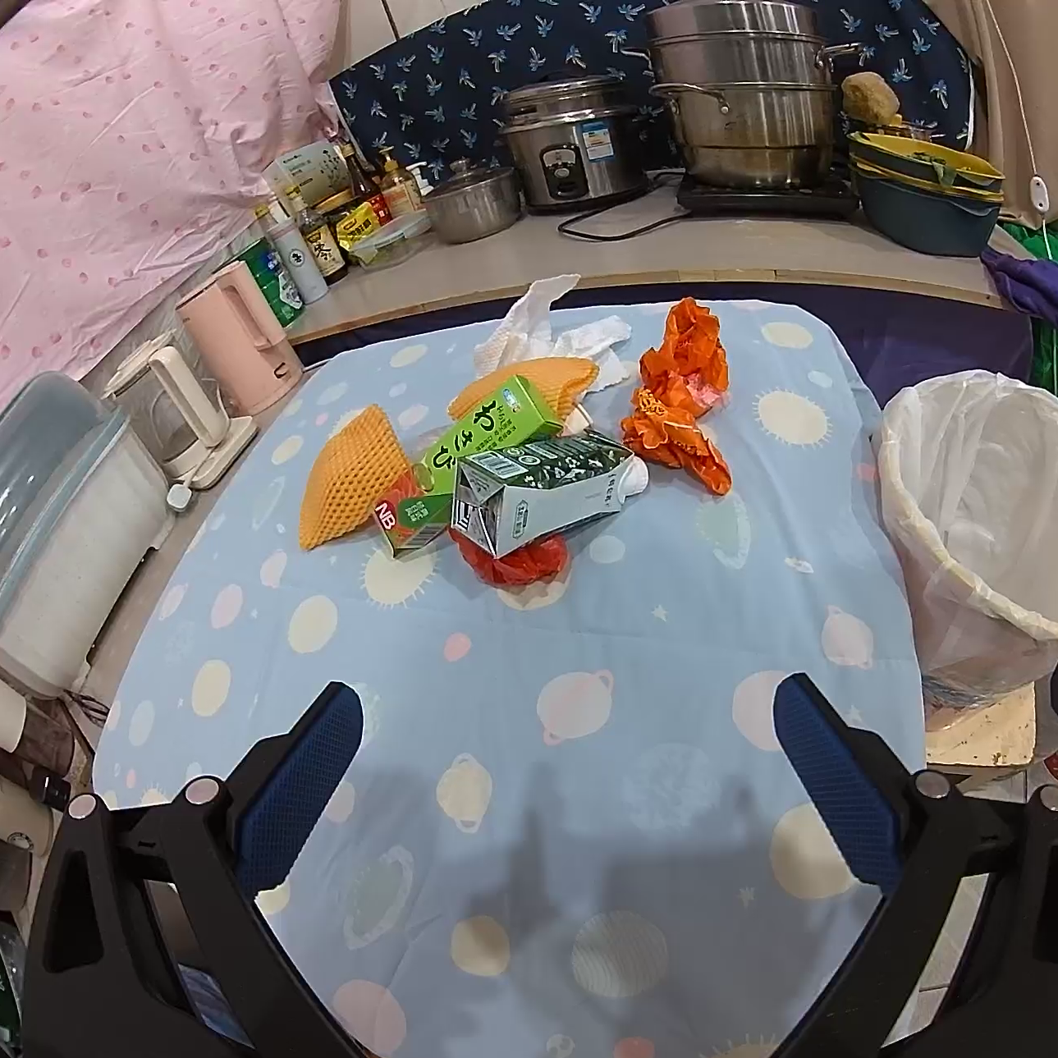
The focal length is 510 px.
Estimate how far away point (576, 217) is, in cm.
73.6
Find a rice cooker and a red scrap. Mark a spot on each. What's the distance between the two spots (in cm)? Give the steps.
Rice cooker: at (571, 153), depth ≈ 67.2 cm
Red scrap: at (518, 563), depth ≈ 30.4 cm
Offset in the image plane ≈ 65.5 cm
Depth offset = 67.2 - 30.4 = 36.8 cm
Straight-line distance = sqrt(offset in the image plane^2 + depth offset^2) = sqrt(65.5^2 + 36.8^2) = 75.1 cm
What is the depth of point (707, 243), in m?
0.564
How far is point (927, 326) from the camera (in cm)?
53.4
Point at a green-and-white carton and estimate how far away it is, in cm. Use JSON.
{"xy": [542, 493], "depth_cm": 27.6}
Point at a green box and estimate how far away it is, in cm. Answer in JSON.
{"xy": [493, 432], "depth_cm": 31.1}
